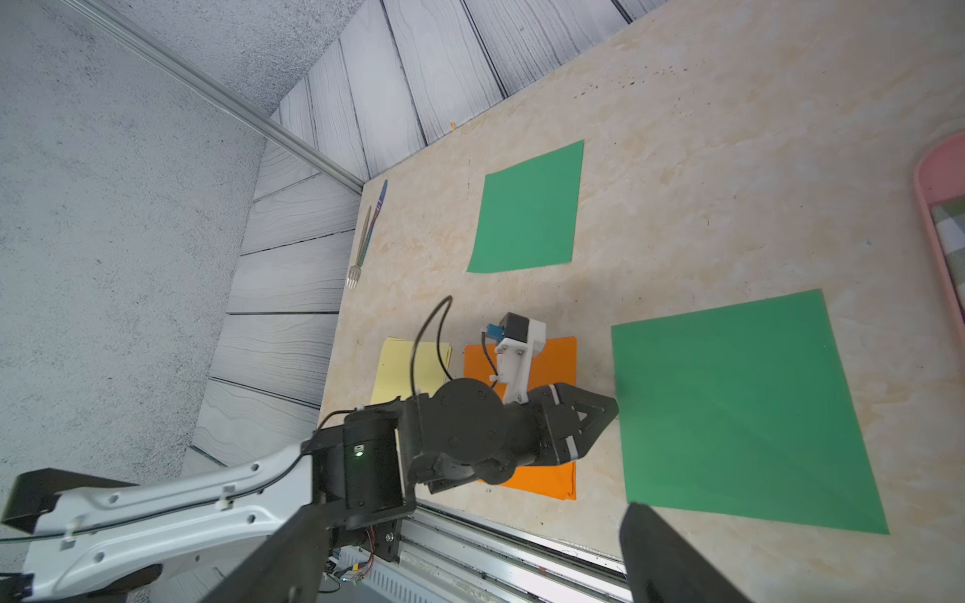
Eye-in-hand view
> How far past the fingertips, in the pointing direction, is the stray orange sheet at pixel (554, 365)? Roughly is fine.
31 centimetres
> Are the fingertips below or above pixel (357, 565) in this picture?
Above
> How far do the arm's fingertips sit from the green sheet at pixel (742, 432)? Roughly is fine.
34 centimetres
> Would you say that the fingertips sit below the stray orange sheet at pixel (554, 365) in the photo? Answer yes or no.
Yes
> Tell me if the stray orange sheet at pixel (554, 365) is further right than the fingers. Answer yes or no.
Yes
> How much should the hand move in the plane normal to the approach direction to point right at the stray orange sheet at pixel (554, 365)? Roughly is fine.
10 centimetres to the right / 17 centimetres down
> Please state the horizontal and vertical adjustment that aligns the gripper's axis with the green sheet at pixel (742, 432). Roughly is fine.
25 centimetres to the right / 15 centimetres down
